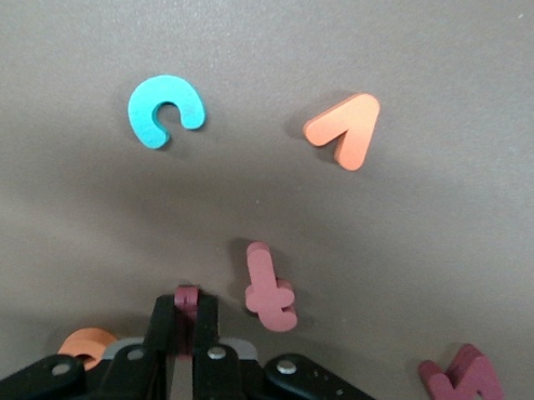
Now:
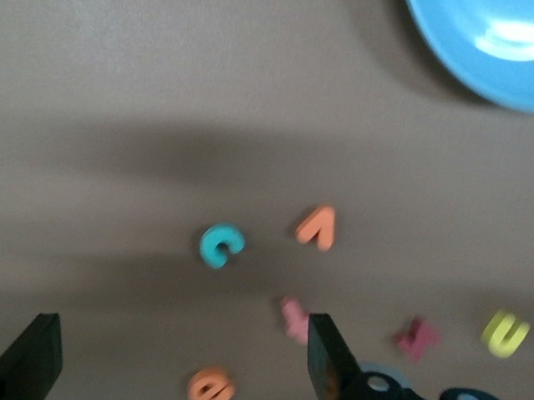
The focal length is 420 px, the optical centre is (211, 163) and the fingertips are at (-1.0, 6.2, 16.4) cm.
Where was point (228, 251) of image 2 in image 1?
[175, 121]
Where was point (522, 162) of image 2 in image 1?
out of view
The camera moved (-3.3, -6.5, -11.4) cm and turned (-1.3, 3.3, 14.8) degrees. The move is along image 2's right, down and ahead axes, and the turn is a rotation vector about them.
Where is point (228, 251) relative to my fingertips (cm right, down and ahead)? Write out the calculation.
Match in image 1: (175, 121)
Lens distortion: small
Corrected for the turn = (175, 121) rotated by (1.3, -3.3, -14.8) degrees = (140, 125)
Parallax in y = 125 - 251 = -126 px
Pixels from centre = 125 - 163 = -38 px
Depth = (focal length * move down - pixels from centre * move ahead) / parallax = (420 * (-6.5) - (-38) * (-11.4)) / (-126) = (-2730 - 433.2) / (-126) = -3163.2 / (-126) = 25.1 cm
Right of the camera = (x - centre x) * depth / focal length = (228 - 211) * 25.1 / 420 = 1.0 cm
Down from the camera = (y - centre y) * depth / focal length = (251 - 163) * 25.1 / 420 = 5.3 cm
Offset = (right, down, depth) - fingertips = (1.0, 5.3, 25.1) - (-1.0, 6.2, 16.4) = (2.0, -0.9, 8.7) cm
Between the fingers? no
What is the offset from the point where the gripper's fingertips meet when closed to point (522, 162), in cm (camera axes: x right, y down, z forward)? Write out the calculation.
Match in image 1: out of view, so can't triangulate
Depth: about 26.9 cm
Right of the camera: about 20.1 cm
Down from the camera: about -0.1 cm
Offset = (right, down, depth) - fingertips = (20.1, -0.1, 26.9) - (-1.0, 6.2, 16.4) = (21.1, -6.3, 10.5) cm
Between the fingers? no
